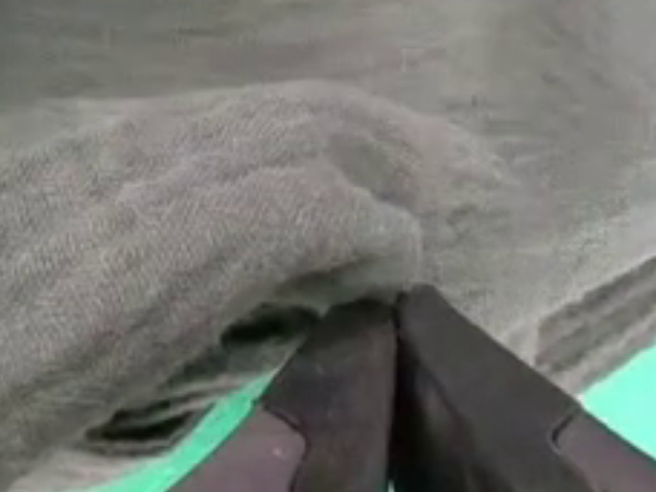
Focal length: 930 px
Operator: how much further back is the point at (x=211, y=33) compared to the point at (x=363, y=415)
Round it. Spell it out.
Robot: two inches
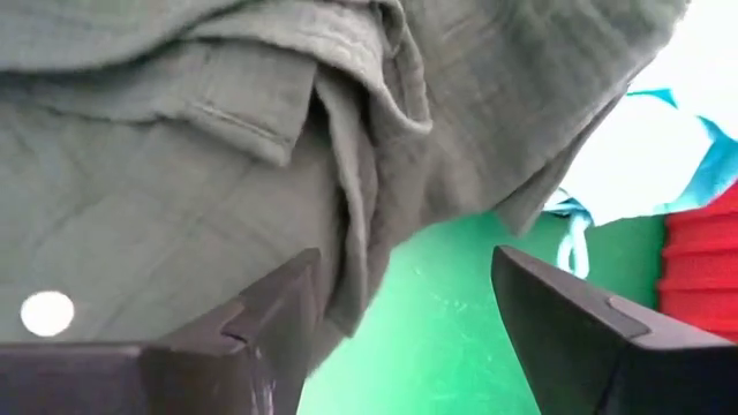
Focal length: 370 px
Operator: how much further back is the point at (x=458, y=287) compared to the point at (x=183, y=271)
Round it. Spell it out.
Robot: five inches
